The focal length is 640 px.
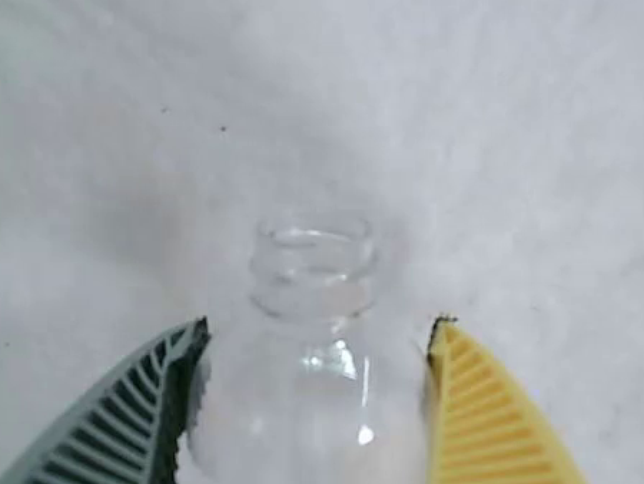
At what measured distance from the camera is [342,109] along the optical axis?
13.3 centimetres

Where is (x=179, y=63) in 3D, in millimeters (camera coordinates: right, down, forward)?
(-29, -36, 130)

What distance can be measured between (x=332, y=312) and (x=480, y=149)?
1.80 inches

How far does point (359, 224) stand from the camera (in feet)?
0.450

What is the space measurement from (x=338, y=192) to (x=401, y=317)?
0.030m

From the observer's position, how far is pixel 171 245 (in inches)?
5.34

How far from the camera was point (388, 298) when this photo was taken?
0.140 metres

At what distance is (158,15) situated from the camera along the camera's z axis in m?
0.128

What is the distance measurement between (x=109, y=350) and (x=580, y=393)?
0.342 ft

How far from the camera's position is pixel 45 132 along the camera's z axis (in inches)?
5.13

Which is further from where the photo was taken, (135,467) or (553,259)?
(553,259)

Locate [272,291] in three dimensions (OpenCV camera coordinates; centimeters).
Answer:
(-1.0, 1.1, 13.7)

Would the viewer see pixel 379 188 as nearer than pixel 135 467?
No

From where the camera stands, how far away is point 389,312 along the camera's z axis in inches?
5.53

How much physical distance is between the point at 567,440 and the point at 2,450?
0.127 m

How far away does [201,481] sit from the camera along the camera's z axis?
139 millimetres

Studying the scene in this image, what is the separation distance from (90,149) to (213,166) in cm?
2.6

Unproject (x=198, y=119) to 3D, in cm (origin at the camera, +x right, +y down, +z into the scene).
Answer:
(-2.5, -2.5, 13.2)

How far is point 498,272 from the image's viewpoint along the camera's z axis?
14.2cm

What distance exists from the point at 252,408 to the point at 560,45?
3.82 inches
